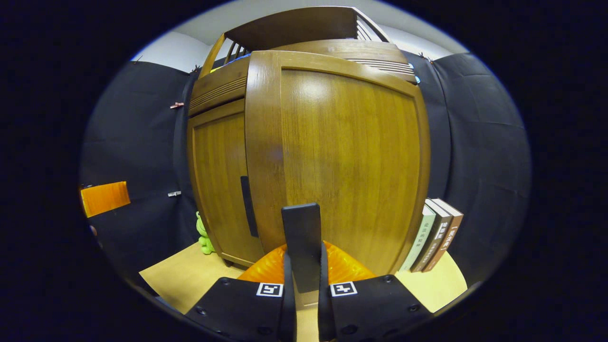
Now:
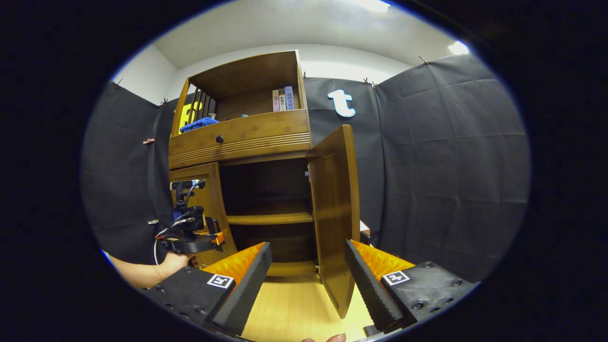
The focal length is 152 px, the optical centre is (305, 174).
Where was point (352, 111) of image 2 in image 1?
[417, 78]
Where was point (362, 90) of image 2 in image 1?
[420, 62]
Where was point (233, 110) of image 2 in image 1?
hidden
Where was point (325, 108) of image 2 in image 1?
hidden
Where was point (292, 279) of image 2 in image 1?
hidden
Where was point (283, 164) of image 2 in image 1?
hidden
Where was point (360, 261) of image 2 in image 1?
on the gripper
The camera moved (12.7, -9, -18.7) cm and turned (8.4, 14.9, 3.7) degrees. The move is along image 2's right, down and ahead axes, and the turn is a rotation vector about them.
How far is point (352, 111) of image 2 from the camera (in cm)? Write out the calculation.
Same point in image 1: (417, 78)
Lens distortion: too large to triangulate
Depth by eye ≈ 102.9 cm
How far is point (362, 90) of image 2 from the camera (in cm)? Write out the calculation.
Same point in image 1: (420, 62)
Lens distortion: too large to triangulate
Depth by eye ≈ 106.5 cm
